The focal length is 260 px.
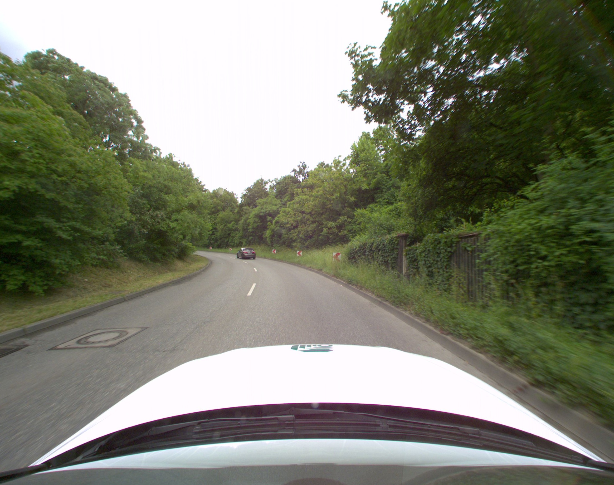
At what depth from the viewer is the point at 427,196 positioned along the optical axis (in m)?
9.09

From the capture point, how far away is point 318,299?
301 inches

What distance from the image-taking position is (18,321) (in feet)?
16.5

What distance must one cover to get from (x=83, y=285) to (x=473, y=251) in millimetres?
11380

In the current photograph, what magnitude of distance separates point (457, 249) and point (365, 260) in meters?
6.00

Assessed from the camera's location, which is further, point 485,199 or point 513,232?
point 485,199

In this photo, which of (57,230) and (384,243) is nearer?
(57,230)

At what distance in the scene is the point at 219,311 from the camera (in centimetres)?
645

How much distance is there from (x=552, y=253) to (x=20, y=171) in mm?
9593

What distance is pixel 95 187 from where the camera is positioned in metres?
7.30

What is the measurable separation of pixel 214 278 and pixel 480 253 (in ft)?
39.1

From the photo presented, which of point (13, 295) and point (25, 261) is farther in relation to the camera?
point (25, 261)

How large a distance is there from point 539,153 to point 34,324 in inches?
366

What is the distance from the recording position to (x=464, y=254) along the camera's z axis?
5.73 metres

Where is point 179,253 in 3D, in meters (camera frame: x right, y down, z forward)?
(-10.06, 0.91, 20.11)

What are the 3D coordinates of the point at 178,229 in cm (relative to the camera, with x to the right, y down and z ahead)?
(-694, -65, 1384)

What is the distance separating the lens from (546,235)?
3.56 meters

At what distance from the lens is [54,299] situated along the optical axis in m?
7.06

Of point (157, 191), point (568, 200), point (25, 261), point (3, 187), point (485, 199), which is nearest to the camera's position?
point (568, 200)

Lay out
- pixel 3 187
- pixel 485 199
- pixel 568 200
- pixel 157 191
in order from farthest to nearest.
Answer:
pixel 157 191
pixel 485 199
pixel 3 187
pixel 568 200

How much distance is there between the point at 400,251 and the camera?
883 cm

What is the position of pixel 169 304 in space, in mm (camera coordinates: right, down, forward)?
(-3924, 1753, 7274)

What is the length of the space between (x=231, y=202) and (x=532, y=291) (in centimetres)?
6919
